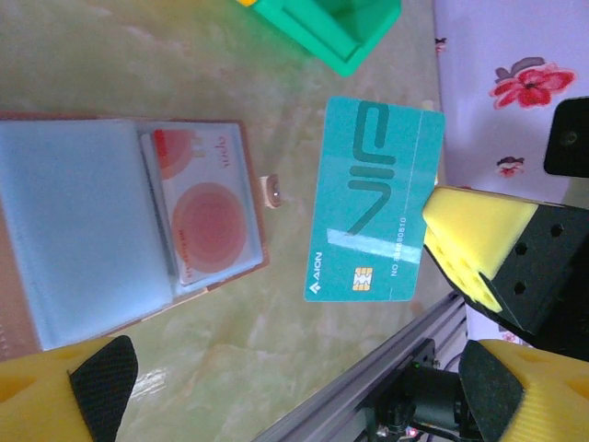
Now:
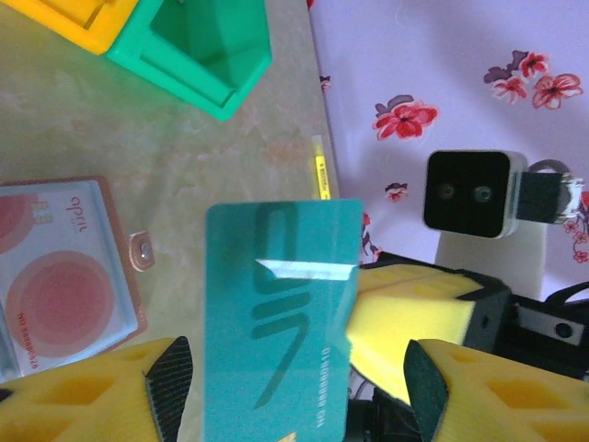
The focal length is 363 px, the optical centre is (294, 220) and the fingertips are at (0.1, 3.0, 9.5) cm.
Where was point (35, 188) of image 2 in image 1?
[193, 125]
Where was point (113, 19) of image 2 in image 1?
out of view
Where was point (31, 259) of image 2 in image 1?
[190, 185]
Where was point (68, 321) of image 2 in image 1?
[213, 244]
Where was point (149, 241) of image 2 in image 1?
[277, 184]
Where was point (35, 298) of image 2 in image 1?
[191, 219]
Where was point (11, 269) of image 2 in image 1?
[176, 192]
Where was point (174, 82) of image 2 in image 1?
[307, 34]
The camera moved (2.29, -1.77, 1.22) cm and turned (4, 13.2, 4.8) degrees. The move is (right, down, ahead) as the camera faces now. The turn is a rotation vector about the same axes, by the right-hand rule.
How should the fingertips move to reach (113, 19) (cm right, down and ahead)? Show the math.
Match in image 1: out of view, so can't triangulate
Estimated depth ≈ 20.0 cm
Right of the camera ≈ -10.1 cm
Down from the camera ≈ -11.2 cm
Offset = (right, down, depth) - fingertips = (-10.1, -11.2, 20.0) - (0.1, 3.0, 9.5) = (-10.2, -14.2, 10.5) cm
If I closed now, would that point be between the fingertips? no
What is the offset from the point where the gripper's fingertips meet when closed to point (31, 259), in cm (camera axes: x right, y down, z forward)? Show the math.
Match in image 1: (190, 185)
Lens distortion: small
Without the rotation = (190, 185) rotated by (-4, -13.2, -4.8) degrees = (90, 222)
Shift in x = 90 - 31 = 59 px
Pixels from centre = 90 - 294 = -204 px
Depth = (focal length × move right - pixels from centre × move ahead) / shift = (363 × 2.29 - (-204) × 1.22) / 59 = (831.27 - (-248.88)) / 59 = 1080.15 / 59 = 18.3 cm
Right of the camera = (x - centre x) × depth / focal length = (31 - 294) × 18.3 / 363 = -13.3 cm
Down from the camera = (y - centre y) × depth / focal length = (259 - 220) × 18.3 / 363 = 2.0 cm
Offset = (right, down, depth) - fingertips = (-13.3, 2.0, 18.3) - (0.1, 3.0, 9.5) = (-13.4, -1.0, 8.8) cm
If I closed now, would that point be between the fingertips? no
